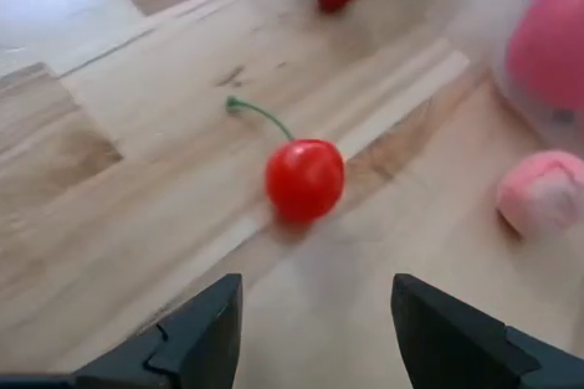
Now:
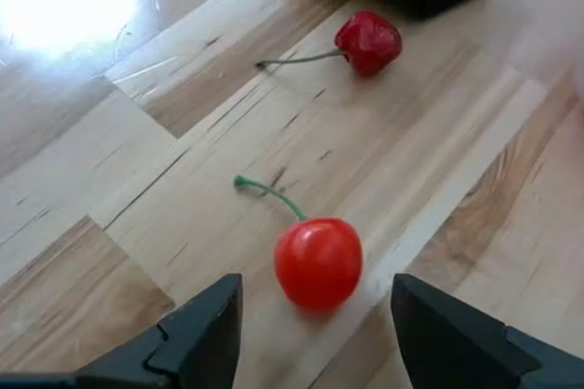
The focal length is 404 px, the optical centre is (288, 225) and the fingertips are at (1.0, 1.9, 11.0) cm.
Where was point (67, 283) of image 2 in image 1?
[12, 118]
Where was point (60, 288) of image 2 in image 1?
[3, 121]
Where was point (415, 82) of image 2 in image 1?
[367, 29]
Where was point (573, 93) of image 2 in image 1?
[488, 69]
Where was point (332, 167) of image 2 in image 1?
[286, 76]
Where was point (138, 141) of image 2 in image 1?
[106, 7]
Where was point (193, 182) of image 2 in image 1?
[156, 57]
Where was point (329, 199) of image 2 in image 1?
[279, 101]
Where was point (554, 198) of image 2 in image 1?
[460, 143]
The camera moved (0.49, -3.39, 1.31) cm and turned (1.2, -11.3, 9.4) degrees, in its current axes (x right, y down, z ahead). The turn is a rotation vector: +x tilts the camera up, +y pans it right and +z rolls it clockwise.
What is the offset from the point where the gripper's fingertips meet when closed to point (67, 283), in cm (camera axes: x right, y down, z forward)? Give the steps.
Match in image 1: (12, 118)
Lens distortion: small
Corrected for the turn = (12, 118) rotated by (-1.2, 11.3, -9.4) degrees = (106, 173)
Parallax in y = 173 - 283 = -110 px
Pixels from centre = 173 - 225 = -52 px
Depth = (focal length · move down - pixels from centre · move ahead) / parallax = (404 · (-3.39) - (-52) · 1.31) / (-110) = (-1369.56 - (-68.12)) / (-110) = -1301.44 / (-110) = 11.8 cm
Right of the camera = (x - centre x) · depth / focal length = (67 - 288) · 11.8 / 404 = -6.5 cm
Down from the camera = (y - centre y) · depth / focal length = (283 - 225) · 11.8 / 404 = 1.7 cm
From the fingertips = (right, down, depth) - fingertips = (-6.5, 1.7, 11.8) - (1.0, 1.9, 11.0) = (-7.5, -0.2, 0.8) cm
Between the fingers? no
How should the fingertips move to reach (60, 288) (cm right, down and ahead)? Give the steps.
Match in image 1: (3, 121)
Lens distortion: small
Corrected for the turn = (3, 121) rotated by (-1.2, 11.3, -9.4) degrees = (99, 177)
Parallax in y = 177 - 288 = -111 px
Pixels from centre = 177 - 225 = -48 px
Depth = (focal length · move down - pixels from centre · move ahead) / parallax = (404 · (-3.39) - (-48) · 1.31) / (-111) = (-1369.56 - (-62.88)) / (-111) = -1306.68 / (-111) = 11.8 cm
Right of the camera = (x - centre x) · depth / focal length = (60 - 288) · 11.8 / 404 = -6.7 cm
Down from the camera = (y - centre y) · depth / focal length = (288 - 225) · 11.8 / 404 = 1.8 cm
From the fingertips = (right, down, depth) - fingertips = (-6.7, 1.8, 11.8) - (1.0, 1.9, 11.0) = (-7.7, -0.1, 0.8) cm
Between the fingers? no
